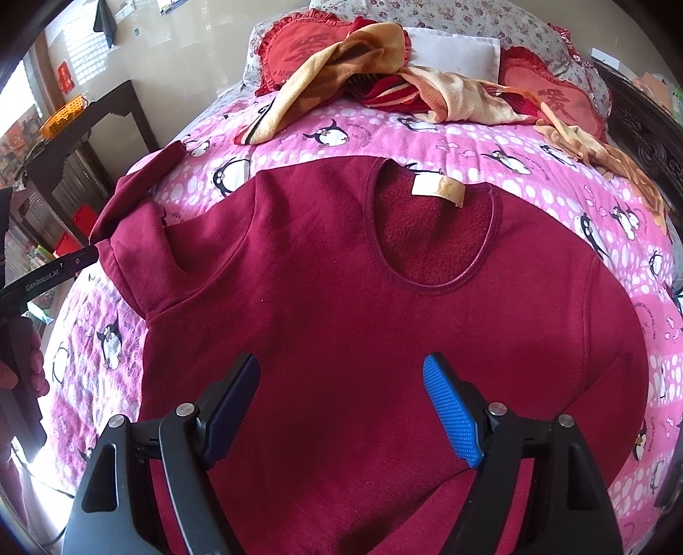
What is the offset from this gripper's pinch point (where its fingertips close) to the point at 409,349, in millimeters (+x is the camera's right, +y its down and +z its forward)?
(43, 4, 35)

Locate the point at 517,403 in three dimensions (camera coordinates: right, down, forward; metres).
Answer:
(0.108, 0.072, 0.124)

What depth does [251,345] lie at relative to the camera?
17.2cm

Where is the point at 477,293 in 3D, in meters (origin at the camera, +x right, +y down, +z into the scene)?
(0.095, 0.005, 0.168)

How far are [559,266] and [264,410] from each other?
0.25 m

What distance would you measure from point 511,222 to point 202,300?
9.82 inches

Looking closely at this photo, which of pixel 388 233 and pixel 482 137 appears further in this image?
pixel 482 137

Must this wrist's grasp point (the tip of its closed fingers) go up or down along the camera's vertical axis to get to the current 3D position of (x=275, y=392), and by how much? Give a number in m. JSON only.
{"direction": "down", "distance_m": 0.033}

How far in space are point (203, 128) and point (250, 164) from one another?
32.6 centimetres

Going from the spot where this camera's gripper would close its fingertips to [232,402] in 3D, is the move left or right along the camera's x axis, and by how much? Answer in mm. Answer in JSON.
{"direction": "left", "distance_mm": 40}

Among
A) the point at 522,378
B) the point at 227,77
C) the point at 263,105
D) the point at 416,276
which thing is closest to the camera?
the point at 522,378

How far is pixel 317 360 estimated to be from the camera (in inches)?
6.61

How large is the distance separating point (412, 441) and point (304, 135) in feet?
0.96

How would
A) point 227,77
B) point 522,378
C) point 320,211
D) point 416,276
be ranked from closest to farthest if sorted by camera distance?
point 522,378 < point 416,276 < point 320,211 < point 227,77

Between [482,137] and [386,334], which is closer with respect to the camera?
[386,334]

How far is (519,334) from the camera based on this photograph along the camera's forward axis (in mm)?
147

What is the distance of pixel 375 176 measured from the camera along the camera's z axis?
0.655 ft

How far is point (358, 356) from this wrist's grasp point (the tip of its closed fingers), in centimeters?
4.0

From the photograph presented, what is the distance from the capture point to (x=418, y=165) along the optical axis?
0.682ft

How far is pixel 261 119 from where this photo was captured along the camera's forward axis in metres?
0.25

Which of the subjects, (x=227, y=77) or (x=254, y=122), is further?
(x=227, y=77)

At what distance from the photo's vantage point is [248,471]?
0.13 m

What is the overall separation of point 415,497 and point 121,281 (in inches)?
10.90

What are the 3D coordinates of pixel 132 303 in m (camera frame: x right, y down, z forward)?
(-0.177, 0.014, 0.169)

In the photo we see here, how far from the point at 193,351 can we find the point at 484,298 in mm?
213

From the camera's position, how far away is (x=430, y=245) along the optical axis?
7.50 inches

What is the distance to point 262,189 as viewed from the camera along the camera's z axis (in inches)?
8.67
